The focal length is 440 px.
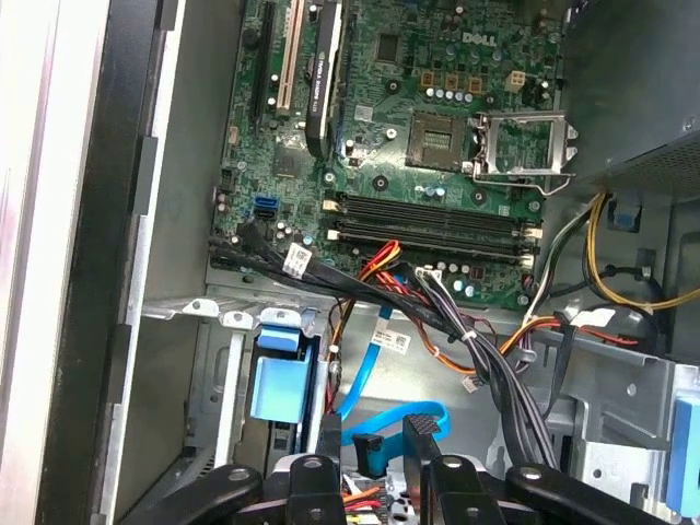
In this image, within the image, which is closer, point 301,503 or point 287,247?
point 301,503

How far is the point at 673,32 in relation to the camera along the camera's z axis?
223 millimetres

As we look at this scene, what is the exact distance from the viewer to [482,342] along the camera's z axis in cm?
26.4

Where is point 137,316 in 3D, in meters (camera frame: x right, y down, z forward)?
(-0.084, 0.020, 0.173)

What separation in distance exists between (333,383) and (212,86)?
20.6 centimetres

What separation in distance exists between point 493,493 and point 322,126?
21.2 centimetres

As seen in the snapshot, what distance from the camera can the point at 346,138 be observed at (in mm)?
326

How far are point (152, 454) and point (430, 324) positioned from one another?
0.610ft

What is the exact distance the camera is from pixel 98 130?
167 mm

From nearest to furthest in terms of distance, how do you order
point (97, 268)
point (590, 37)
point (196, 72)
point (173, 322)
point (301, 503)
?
point (301, 503)
point (97, 268)
point (196, 72)
point (173, 322)
point (590, 37)

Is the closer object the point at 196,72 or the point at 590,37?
the point at 196,72

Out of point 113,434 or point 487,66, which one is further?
point 487,66

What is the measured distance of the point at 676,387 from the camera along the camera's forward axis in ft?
0.598

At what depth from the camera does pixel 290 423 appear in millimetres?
188

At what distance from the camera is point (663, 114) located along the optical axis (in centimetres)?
22.0

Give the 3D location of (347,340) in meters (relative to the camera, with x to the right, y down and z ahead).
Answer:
(0.000, 0.057, 0.335)

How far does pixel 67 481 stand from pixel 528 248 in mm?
297

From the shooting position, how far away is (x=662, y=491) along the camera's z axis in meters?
0.181

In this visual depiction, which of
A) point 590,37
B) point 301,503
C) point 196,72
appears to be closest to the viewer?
point 301,503

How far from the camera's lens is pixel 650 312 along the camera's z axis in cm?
27.9

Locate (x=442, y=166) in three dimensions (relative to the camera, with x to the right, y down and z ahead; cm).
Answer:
(7.1, -7.5, 32.4)

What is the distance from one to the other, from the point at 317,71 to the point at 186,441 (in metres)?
0.279

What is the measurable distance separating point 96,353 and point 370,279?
0.500 ft
